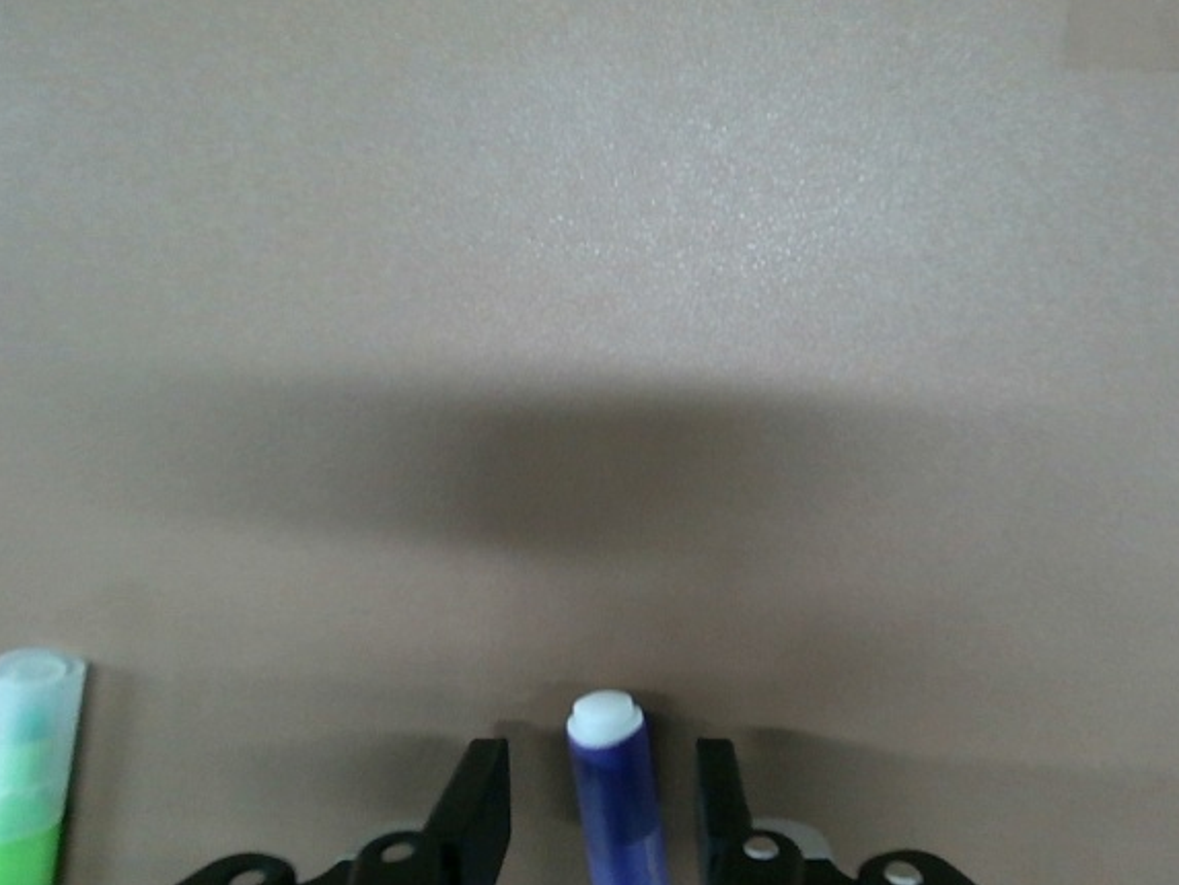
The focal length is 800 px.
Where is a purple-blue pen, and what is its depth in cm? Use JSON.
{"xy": [616, 826], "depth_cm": 15.6}
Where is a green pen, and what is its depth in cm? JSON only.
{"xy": [21, 805], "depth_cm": 16.3}
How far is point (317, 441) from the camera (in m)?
0.153
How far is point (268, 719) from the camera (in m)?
0.165
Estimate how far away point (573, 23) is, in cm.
13.8
